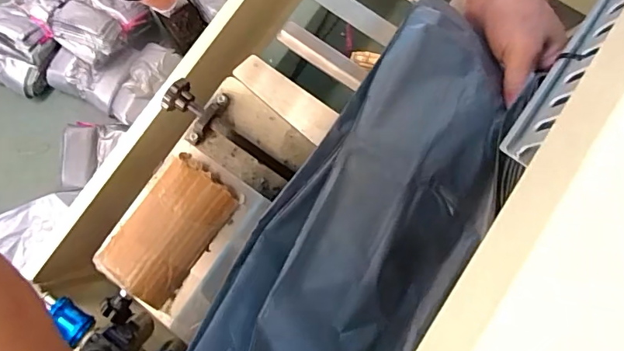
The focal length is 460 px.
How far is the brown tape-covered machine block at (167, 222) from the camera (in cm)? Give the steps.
Edge pixels: (215, 175), (126, 293)
Real size ≈ 16.3 cm
Apparent size = √((215 - 126)² + (293 - 175)²) = 148 px
Distance from the camera = focal length × real size / apparent size = 460 × 16.3 / 148 = 50.7 cm
